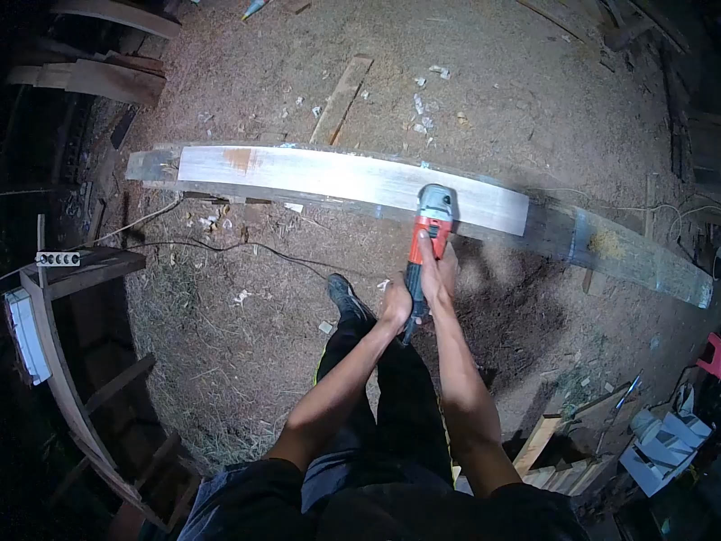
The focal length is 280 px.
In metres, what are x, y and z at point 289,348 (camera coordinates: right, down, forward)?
(-0.343, 0.365, 1.254)

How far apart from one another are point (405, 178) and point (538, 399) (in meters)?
1.431

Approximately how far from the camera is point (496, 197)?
52.1 centimetres

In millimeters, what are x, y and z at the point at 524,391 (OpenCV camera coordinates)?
(861, 652, 1193)

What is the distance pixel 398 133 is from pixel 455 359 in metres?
0.887

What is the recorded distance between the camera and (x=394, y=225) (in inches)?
43.21

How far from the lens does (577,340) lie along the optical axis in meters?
1.098

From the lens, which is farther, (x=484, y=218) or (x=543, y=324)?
(x=543, y=324)

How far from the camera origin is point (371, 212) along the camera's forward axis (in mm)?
606

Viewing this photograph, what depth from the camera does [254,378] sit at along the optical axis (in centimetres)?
130.5

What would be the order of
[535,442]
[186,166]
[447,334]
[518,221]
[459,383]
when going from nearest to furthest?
[459,383] < [447,334] < [518,221] < [186,166] < [535,442]

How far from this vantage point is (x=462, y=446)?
345 millimetres

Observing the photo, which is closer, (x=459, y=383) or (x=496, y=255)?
(x=459, y=383)

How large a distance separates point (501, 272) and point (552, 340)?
1.582 ft

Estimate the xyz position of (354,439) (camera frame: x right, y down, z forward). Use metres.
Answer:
(-0.020, 0.331, 0.474)

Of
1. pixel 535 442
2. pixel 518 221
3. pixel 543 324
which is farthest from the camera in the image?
pixel 543 324

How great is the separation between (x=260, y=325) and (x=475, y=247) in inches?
40.60

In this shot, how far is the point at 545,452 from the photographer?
1305 millimetres

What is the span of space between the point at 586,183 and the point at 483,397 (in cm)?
114.1

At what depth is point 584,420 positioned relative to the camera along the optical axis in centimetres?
120.5

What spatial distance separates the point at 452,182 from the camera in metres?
0.530

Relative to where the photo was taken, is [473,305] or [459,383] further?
[473,305]

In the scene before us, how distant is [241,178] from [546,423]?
131.0cm
